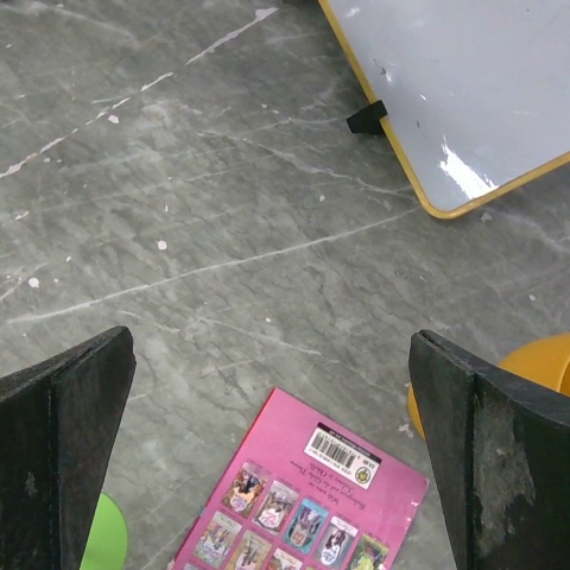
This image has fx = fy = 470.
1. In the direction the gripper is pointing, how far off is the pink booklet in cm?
0.6
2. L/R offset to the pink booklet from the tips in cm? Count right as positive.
1.4
